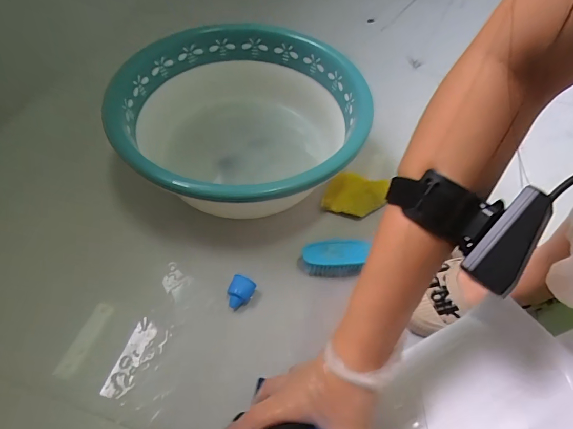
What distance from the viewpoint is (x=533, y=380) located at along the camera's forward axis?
29.4cm

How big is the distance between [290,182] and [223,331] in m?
0.209

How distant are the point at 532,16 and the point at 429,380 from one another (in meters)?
0.278

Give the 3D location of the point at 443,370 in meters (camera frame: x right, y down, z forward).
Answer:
(0.139, 0.138, 0.321)

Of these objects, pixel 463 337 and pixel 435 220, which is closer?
pixel 435 220

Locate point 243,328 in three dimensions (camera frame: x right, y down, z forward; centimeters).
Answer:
(-5.5, 14.6, 46.3)

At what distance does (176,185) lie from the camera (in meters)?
0.423

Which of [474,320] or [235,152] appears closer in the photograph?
[474,320]

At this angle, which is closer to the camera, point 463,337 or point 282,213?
point 463,337

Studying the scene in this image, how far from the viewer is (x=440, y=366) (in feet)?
1.064

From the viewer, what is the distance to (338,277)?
1.652ft

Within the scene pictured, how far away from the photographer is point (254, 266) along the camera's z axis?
20.46 inches

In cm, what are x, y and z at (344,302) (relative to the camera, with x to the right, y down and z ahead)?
(7.7, 11.6, 48.0)

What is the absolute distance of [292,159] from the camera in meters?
0.662

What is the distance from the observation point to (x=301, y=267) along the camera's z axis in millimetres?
505

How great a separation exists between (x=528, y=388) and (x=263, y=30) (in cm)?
60.9

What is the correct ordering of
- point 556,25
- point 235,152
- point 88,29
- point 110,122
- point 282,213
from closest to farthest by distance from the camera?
1. point 556,25
2. point 110,122
3. point 282,213
4. point 235,152
5. point 88,29

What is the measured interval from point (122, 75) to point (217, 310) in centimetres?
36.3

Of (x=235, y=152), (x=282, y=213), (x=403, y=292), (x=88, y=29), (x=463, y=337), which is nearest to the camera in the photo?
(x=403, y=292)

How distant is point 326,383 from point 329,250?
251 millimetres

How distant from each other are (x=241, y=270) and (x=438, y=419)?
303 mm

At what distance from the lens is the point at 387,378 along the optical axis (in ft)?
0.805

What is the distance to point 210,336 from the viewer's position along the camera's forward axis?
0.462 meters
